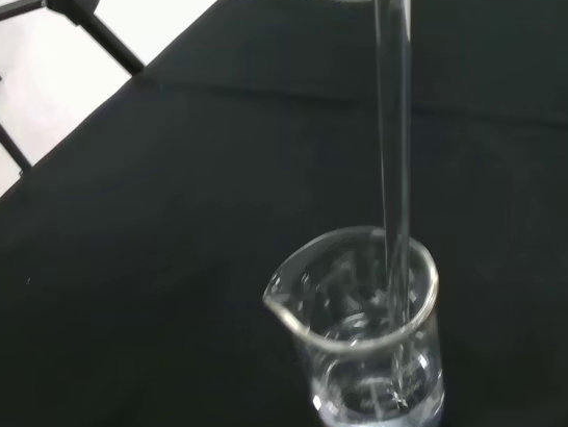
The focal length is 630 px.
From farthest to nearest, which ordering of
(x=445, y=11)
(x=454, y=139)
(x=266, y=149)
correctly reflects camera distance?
(x=445, y=11)
(x=266, y=149)
(x=454, y=139)

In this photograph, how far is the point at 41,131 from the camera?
79.59 inches

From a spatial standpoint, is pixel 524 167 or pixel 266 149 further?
pixel 266 149

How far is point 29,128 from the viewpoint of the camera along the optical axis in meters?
2.054

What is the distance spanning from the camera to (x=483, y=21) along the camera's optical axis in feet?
1.902

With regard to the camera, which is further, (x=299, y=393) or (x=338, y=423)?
(x=299, y=393)

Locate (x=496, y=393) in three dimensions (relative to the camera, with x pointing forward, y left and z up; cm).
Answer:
(31.8, -10.6, -9.0)

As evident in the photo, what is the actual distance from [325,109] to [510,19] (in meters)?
0.194

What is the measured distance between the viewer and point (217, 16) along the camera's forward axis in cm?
70.4

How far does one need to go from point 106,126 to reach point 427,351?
412mm

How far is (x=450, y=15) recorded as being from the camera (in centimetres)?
60.0

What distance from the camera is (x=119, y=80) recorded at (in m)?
2.149

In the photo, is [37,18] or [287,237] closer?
[287,237]

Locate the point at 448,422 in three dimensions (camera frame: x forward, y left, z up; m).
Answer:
(0.313, -0.081, -0.103)

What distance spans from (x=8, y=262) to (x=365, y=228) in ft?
1.005

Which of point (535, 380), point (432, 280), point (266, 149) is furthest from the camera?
point (266, 149)

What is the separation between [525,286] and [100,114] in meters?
0.415

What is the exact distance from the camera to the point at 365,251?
11.41 inches

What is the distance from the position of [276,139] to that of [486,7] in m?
0.248

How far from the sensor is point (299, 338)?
0.250 m

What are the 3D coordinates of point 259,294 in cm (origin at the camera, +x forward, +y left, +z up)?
(39.9, 1.5, -5.1)

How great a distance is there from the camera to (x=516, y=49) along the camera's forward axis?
535mm

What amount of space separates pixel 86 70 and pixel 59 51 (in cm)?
23.4
